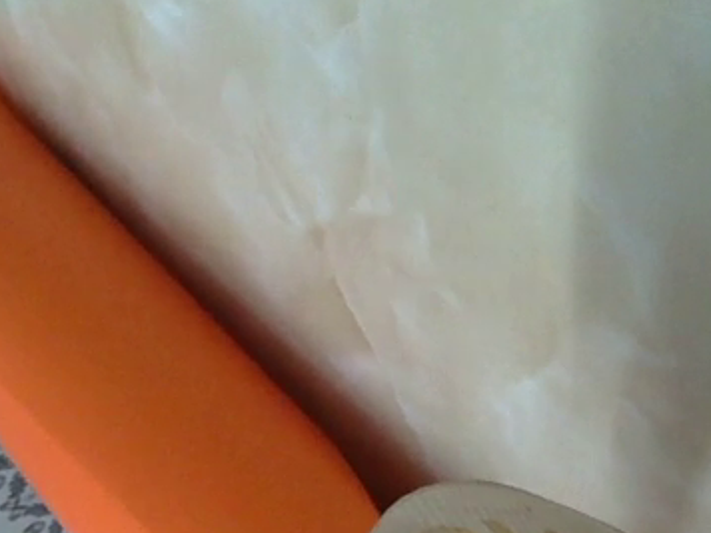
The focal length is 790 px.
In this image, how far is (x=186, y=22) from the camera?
151 millimetres

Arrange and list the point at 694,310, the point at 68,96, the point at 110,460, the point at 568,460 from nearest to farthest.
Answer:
the point at 694,310 < the point at 568,460 < the point at 110,460 < the point at 68,96

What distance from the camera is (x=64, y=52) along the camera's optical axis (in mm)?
213

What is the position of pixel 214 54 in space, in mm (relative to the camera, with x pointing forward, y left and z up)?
(149, 26, 39)

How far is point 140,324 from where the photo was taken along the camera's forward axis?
0.206 m

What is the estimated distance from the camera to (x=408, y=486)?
201 millimetres

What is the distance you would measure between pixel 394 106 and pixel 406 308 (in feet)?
0.145

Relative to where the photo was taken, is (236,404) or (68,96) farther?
(68,96)

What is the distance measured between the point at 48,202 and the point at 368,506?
0.129m

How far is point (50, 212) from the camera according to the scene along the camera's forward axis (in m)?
0.229

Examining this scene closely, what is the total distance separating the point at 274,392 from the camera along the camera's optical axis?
208mm

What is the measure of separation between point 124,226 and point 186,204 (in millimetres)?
71

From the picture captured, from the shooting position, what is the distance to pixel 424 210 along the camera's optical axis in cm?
12.5

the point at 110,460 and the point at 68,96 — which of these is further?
the point at 68,96

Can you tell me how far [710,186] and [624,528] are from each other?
73 millimetres

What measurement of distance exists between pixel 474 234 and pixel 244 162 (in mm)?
65

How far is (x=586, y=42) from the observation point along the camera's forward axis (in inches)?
3.32

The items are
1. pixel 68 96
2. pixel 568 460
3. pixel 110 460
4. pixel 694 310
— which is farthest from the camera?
pixel 68 96

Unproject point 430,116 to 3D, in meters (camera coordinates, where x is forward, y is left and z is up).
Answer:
(0.111, -0.010, 0.020)

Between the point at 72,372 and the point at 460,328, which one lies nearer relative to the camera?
the point at 460,328

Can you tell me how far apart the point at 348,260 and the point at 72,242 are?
10.4cm

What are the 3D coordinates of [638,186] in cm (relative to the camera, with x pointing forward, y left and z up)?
(8.9, -3.2, 0.9)

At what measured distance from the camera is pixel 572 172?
3.78 inches
